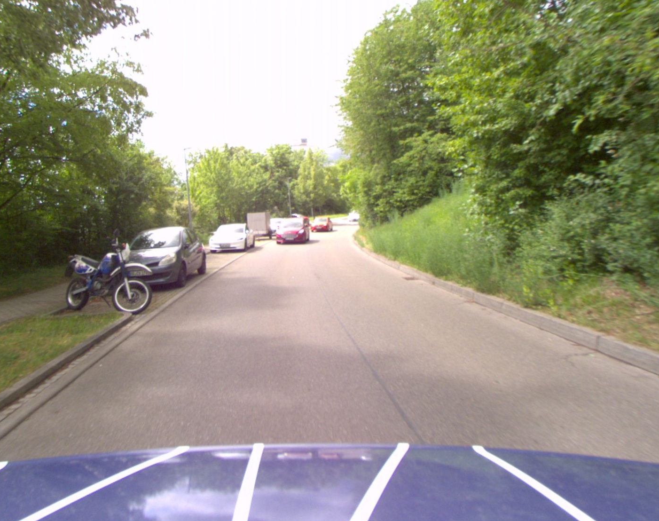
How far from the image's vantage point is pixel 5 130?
740 cm

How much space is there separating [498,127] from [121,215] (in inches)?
596

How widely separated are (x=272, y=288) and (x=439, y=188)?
49.9 feet

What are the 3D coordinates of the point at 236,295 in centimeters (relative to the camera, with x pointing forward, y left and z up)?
(986, 225, -80)

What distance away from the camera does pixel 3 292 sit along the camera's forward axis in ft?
31.0

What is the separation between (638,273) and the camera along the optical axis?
5284mm

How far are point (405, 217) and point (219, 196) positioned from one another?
18.6 m

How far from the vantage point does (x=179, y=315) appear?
7715mm

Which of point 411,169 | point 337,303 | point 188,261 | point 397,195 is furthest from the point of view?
point 397,195

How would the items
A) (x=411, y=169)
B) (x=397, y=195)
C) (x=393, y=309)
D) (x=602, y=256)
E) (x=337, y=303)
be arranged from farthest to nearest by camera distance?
1. (x=397, y=195)
2. (x=411, y=169)
3. (x=337, y=303)
4. (x=393, y=309)
5. (x=602, y=256)

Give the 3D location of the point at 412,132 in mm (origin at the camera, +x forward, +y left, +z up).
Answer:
(26416, -4745, 7743)

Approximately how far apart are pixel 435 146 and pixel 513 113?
1642cm

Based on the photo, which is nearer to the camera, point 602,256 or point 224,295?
point 602,256

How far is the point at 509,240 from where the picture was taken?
8.42 metres

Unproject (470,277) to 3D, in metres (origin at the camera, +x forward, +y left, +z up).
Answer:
(8.22, -2.42, -0.28)

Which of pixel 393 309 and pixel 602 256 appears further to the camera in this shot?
pixel 393 309

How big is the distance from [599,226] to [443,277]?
4.01 meters

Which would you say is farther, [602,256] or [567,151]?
[567,151]

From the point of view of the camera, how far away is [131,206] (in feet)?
59.9

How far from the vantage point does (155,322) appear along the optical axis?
23.0 ft

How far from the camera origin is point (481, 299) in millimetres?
8258

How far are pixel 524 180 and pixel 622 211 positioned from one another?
175cm

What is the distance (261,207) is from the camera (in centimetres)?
4702
